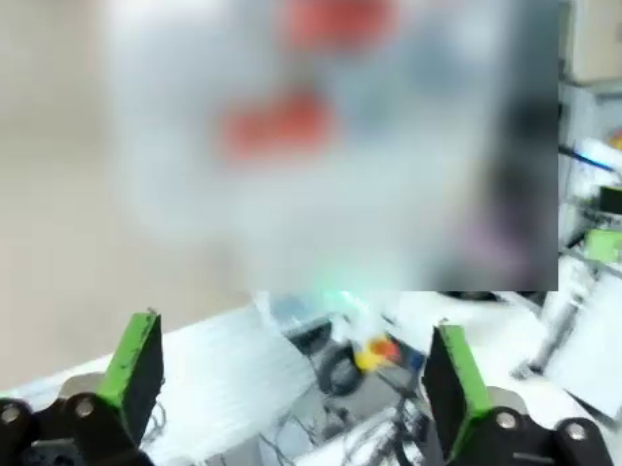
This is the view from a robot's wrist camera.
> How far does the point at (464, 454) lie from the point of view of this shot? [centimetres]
9
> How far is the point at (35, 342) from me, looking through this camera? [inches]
20
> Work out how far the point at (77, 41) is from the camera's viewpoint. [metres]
0.42
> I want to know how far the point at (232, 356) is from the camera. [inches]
36
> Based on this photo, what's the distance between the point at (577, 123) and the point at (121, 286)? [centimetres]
160
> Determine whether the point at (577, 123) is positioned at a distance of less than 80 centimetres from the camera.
no
